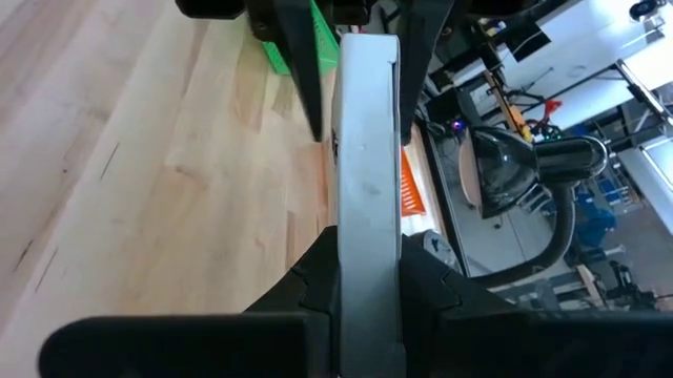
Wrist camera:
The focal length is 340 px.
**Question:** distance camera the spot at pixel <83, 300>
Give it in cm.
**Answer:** 20

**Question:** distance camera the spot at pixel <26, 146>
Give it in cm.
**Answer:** 21

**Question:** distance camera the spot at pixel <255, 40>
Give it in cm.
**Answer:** 45

